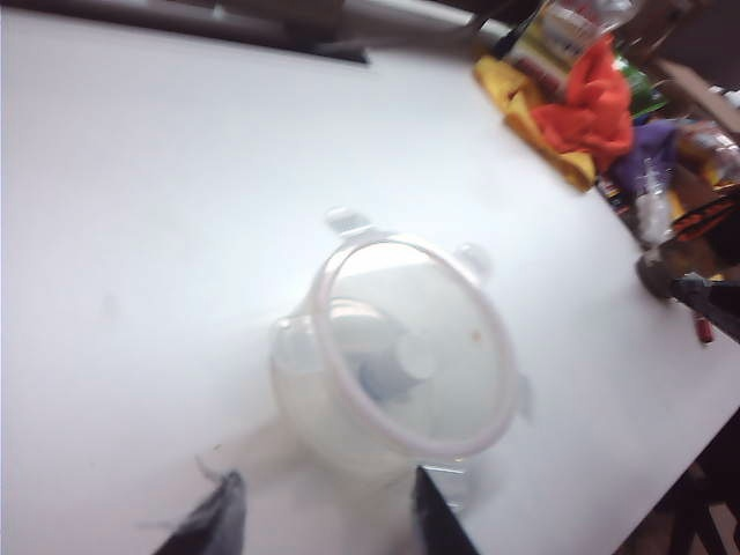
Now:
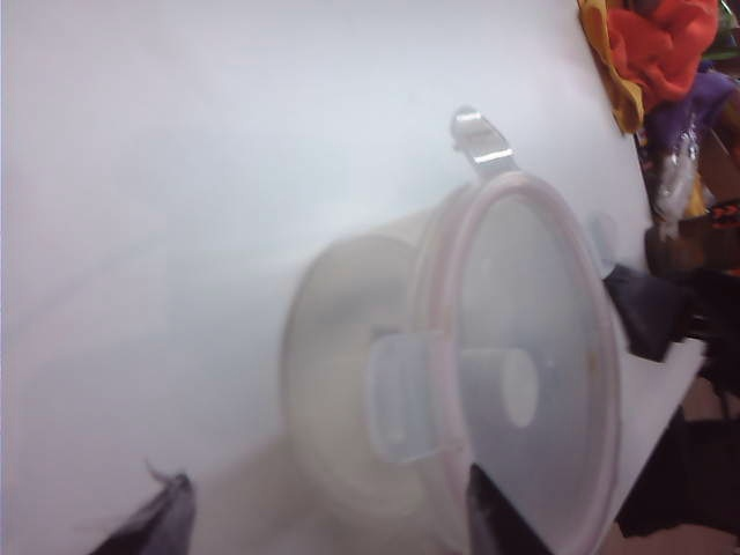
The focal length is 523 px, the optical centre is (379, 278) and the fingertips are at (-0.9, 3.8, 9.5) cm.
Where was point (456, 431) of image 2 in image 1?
[331, 359]
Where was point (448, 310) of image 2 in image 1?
[320, 306]
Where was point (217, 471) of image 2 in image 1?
[232, 441]
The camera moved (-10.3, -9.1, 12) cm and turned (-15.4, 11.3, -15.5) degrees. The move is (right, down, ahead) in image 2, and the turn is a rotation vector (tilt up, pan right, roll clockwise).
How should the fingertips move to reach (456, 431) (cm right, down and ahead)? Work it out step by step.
Match in image 1: (331, 359)
Lens distortion: small
With the camera's turn undone = (331, 359) rotated by (15.4, -11.3, 15.5) degrees = (223, 188)
Disparity in y = 188 - 431 = -243 px
Pixels from centre = 188 - 278 = -90 px
Depth = (focal length * move down - pixels from centre * move ahead) / disparity = (523 * (-9.1) - (-90) * 12) / (-243) = (-4759.3 - (-1080)) / (-243) = -3679.3 / (-243) = 15.1 cm
Right of the camera = (x - centre x) * depth / focal length = (456 - 379) * 15.1 / 523 = 2.2 cm
Down from the camera = (y - centre y) * depth / focal length = (431 - 278) * 15.1 / 523 = 4.4 cm
Offset = (right, down, depth) - fingertips = (2.2, 4.4, 15.1) - (-0.9, 3.8, 9.5) = (3.1, 0.6, 5.6) cm
Between the fingers? no
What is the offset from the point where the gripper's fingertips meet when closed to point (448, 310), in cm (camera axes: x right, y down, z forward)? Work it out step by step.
Match in image 1: (320, 306)
Lens distortion: small
With the camera's turn undone = (320, 306) rotated by (15.4, -11.3, 15.5) degrees = (223, 130)
Disparity in x = 223 - 448 = -225 px
Pixels from centre = 223 - 379 = -156 px
Depth = (focal length * move right - pixels from centre * move ahead) / disparity = (523 * (-10.3) - (-156) * 12) / (-225) = (-5386.9 - (-1872)) / (-225) = -3514.9 / (-225) = 15.6 cm
Right of the camera = (x - centre x) * depth / focal length = (448 - 379) * 15.6 / 523 = 2.1 cm
Down from the camera = (y - centre y) * depth / focal length = (310 - 278) * 15.6 / 523 = 1.0 cm
Offset = (right, down, depth) - fingertips = (2.1, 1.0, 15.6) - (-0.9, 3.8, 9.5) = (3.0, -2.8, 6.1) cm
Between the fingers? no
